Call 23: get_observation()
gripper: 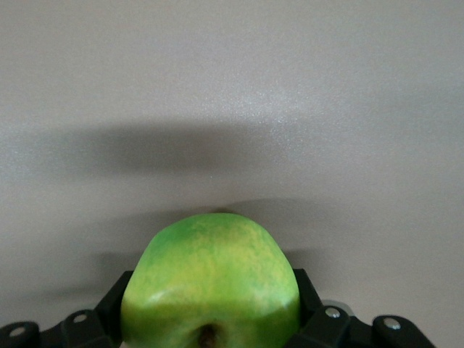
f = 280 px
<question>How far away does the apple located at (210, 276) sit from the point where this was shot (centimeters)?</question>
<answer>10.7 cm</answer>
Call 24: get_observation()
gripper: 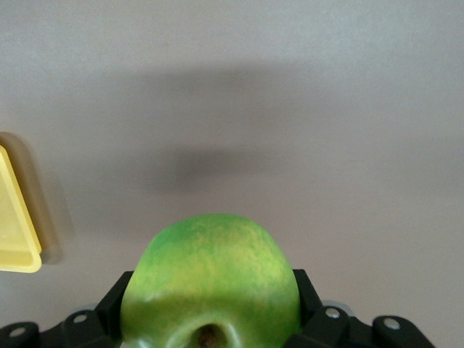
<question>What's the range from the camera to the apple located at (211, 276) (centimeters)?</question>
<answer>10.7 cm</answer>
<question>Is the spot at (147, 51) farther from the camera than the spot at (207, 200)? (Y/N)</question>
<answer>N</answer>
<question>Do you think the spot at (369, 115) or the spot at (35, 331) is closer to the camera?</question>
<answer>the spot at (35, 331)</answer>
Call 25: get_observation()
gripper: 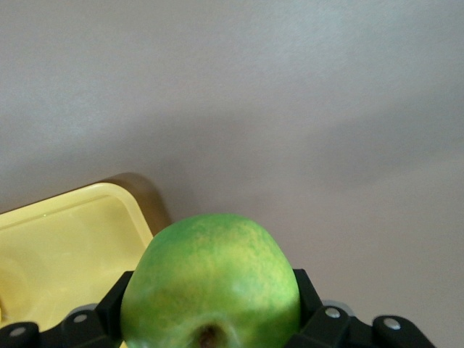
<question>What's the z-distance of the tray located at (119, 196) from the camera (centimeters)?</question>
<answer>30.9 cm</answer>
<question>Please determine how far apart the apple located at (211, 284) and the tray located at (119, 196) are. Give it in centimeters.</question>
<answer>23.6 cm</answer>
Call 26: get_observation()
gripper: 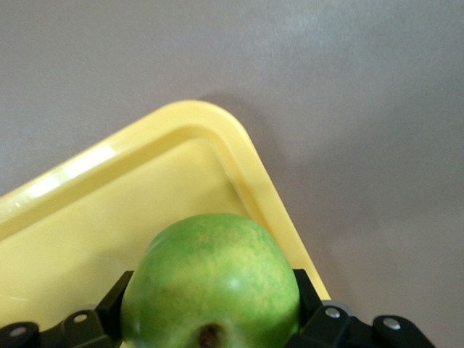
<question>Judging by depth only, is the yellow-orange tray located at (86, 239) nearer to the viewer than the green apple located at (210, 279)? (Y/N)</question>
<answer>N</answer>
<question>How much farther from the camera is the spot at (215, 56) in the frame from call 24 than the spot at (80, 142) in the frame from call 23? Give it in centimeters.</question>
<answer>19.0 cm</answer>
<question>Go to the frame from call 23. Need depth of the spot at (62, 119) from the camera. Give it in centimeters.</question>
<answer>15.9 cm</answer>
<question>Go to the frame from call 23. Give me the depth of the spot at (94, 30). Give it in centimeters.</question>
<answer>15.3 cm</answer>
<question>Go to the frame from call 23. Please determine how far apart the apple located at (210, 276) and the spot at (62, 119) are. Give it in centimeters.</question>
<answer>12.5 cm</answer>
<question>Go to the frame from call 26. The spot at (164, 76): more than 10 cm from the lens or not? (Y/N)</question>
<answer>Y</answer>
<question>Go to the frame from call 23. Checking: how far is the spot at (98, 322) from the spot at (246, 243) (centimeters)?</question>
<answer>6.3 cm</answer>
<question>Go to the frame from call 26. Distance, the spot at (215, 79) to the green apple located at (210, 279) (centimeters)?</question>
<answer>12.9 cm</answer>
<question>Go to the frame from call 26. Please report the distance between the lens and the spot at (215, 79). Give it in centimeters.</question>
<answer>18.4 cm</answer>
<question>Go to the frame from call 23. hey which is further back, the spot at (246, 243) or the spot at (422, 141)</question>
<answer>the spot at (422, 141)</answer>
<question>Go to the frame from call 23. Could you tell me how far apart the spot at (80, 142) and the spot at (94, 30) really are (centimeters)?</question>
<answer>6.2 cm</answer>
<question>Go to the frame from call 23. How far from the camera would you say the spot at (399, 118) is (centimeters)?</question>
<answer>16.6 cm</answer>
